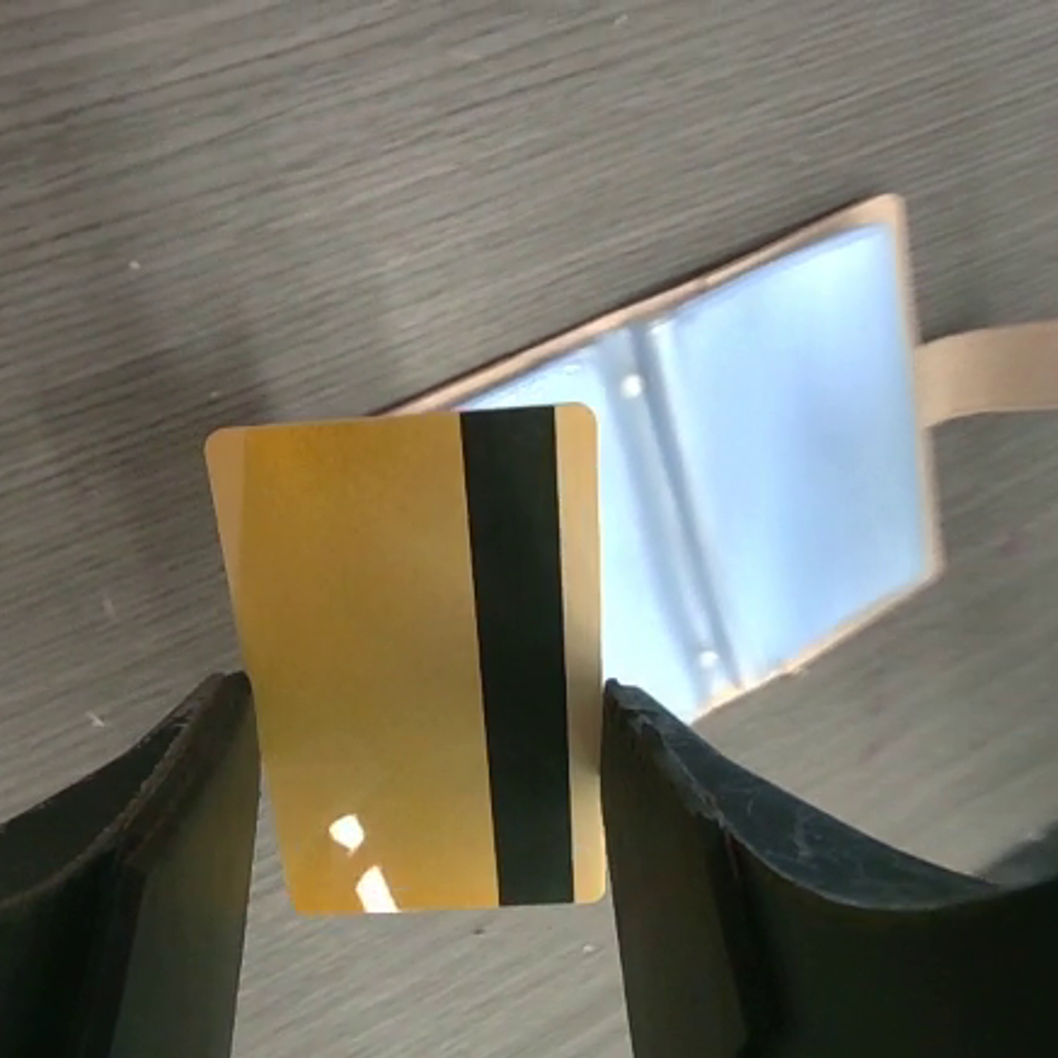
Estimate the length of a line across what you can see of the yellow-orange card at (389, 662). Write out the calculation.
Real span ≈ 5.2 cm
Opposite edges: (249, 670), (599, 652)
Apparent span = sqrt((599 - 249)^2 + (670 - 652)^2) = 350 px
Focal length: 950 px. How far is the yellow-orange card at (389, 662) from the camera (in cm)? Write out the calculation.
Distance from the camera = focal length * real span / apparent span = 950 * 5.2 / 350 = 14.1 cm
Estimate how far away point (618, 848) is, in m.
0.128
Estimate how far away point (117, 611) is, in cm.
17.9
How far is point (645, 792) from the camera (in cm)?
11.2
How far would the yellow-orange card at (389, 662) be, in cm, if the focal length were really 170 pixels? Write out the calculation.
Distance from the camera = focal length * real span / apparent span = 170 * 5.2 / 350 = 2.5 cm
